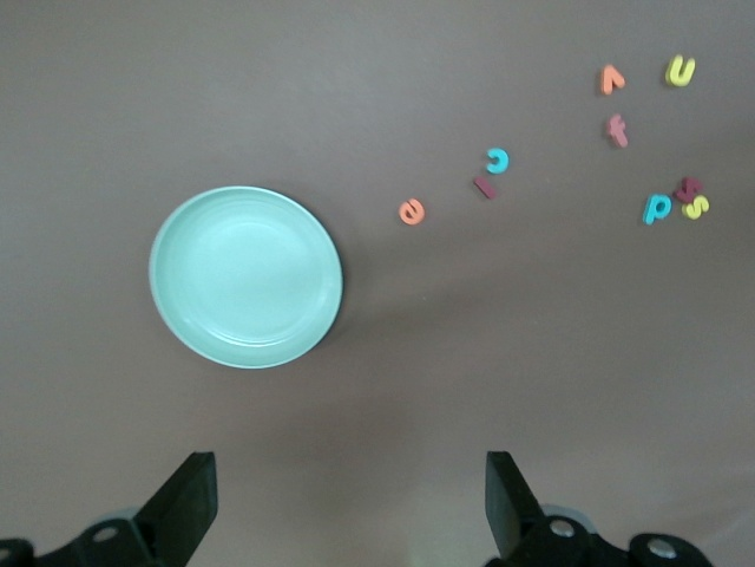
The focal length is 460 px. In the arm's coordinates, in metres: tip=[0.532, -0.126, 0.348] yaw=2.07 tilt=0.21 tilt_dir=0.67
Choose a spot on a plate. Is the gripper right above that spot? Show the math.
Plate: at (248, 278)
Spot straight below the gripper: (359, 251)
Error right in the image ~ -0.122 m
Error up in the image ~ -0.025 m
Image right, in the arm's axes = (cos(yaw), sin(yaw)) = (cos(2.07), sin(2.07)) = (-0.479, 0.878)
Image up, in the arm's axes = (-sin(yaw), cos(yaw)) = (-0.878, -0.479)
Move = error right * image right + error up * image up = -0.122 * (-0.479, 0.878) + (-0.025) * (-0.878, -0.479) = (0.080, -0.095) m
Target = tip + move = (0.532, -0.126) + (0.080, -0.095) = (0.612, -0.221) m
Length of the move = sqrt(0.080**2 + (-0.095)**2) = 0.124 m
Lined up (within 0.02 m)? 0.124 >= 0.02, so no
